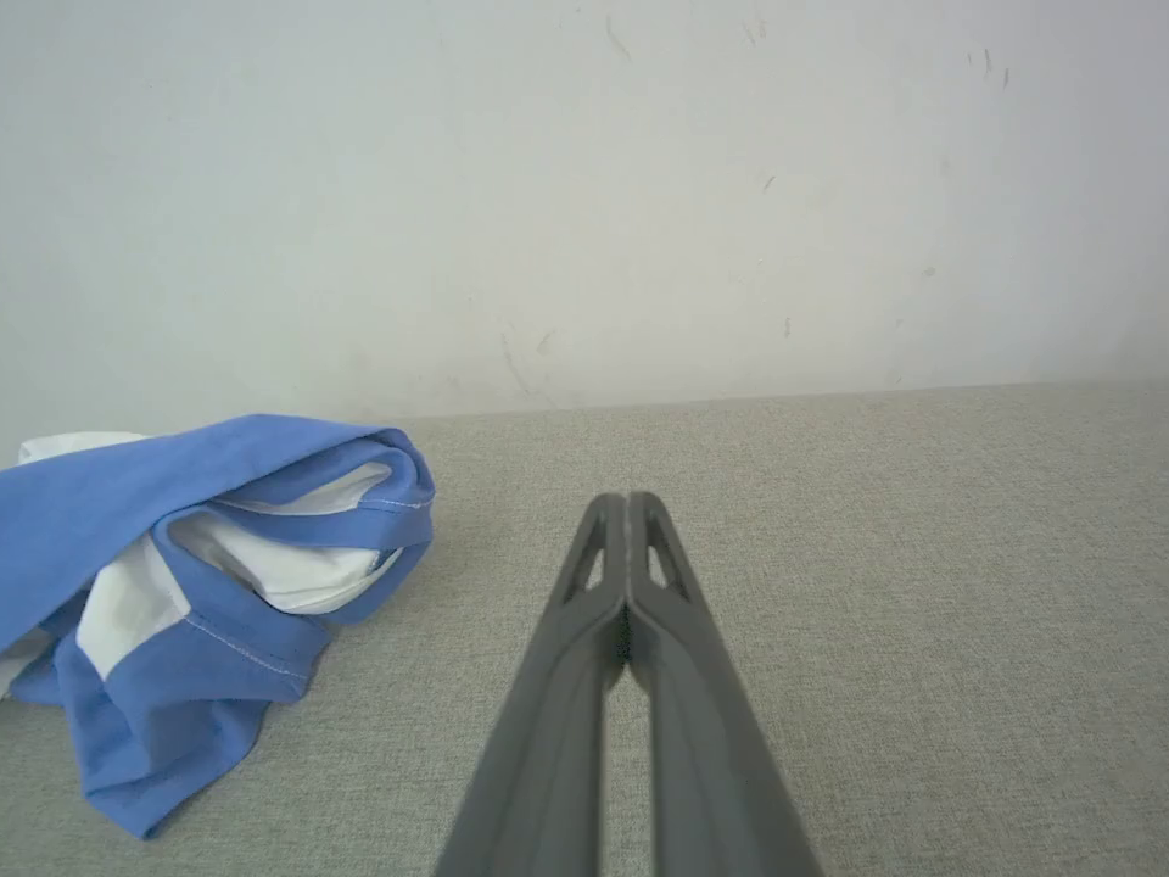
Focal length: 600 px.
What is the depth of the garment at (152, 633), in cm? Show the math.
True size ≈ 14.1 cm
Edges: (152, 439), (152, 832)
Size in pixels = 832 - 439 = 393 px
Distance = focal length * true size / size in pixels = 600 * 14.1 / 393 = 21.5 cm
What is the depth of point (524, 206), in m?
0.500
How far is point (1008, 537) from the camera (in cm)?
29.0
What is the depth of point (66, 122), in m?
0.445
